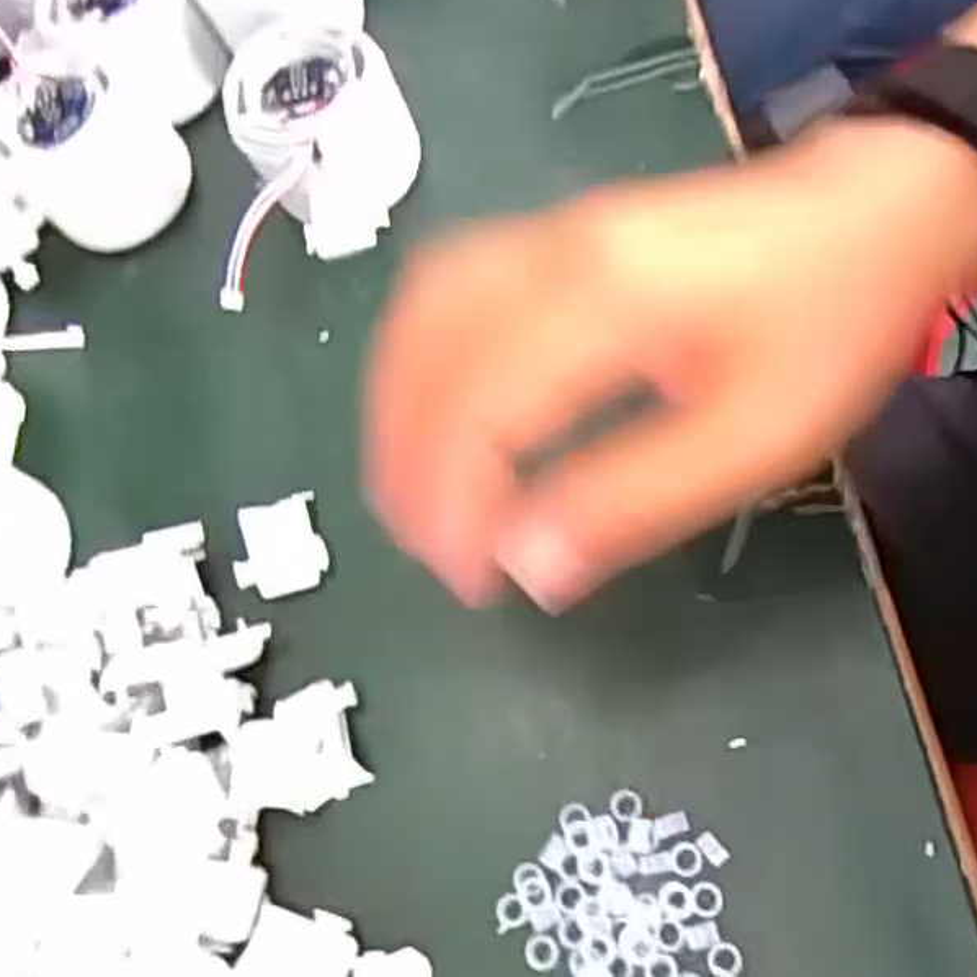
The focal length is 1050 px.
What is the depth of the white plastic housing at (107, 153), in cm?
40.4
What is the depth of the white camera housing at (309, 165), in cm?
37.6
